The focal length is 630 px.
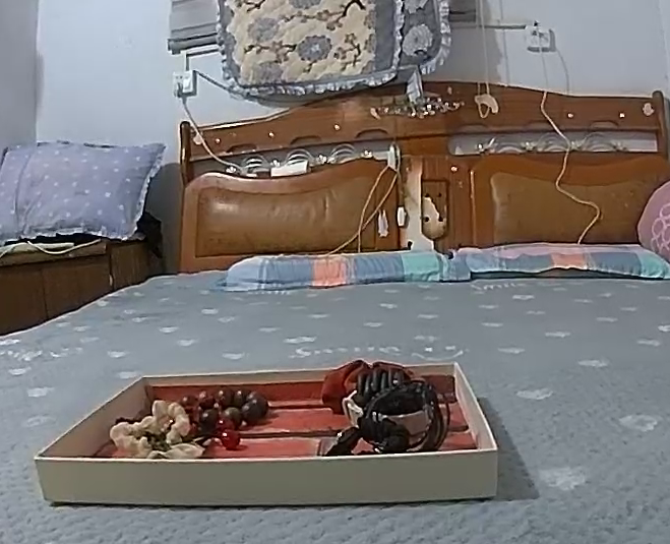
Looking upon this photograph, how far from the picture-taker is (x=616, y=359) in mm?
706

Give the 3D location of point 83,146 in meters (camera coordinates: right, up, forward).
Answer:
(-0.956, 0.496, 2.230)

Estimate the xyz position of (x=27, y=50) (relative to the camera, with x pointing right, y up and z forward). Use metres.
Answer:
(-1.338, 0.996, 2.379)

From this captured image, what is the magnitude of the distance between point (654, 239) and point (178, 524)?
172.1cm

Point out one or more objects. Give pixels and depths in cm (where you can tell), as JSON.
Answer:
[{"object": "shallow cream tray", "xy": [266, 480], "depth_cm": 38.8}, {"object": "cream bead bracelet", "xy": [151, 429]}]

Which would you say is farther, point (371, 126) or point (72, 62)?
point (72, 62)

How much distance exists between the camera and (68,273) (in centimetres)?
202.4

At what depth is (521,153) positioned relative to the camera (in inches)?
82.55

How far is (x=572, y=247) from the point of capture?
5.755 ft

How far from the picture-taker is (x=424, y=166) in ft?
6.956

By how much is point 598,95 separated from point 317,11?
41.69 inches

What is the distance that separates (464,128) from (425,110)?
0.497 feet

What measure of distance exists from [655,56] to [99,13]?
7.304 ft

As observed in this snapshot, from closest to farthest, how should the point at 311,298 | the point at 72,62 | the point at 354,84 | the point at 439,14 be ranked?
1. the point at 311,298
2. the point at 439,14
3. the point at 354,84
4. the point at 72,62

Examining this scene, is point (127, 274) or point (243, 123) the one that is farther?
point (243, 123)

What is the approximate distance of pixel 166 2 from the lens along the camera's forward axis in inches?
92.55

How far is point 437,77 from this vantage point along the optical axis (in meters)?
2.173

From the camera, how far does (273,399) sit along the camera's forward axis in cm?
62.6
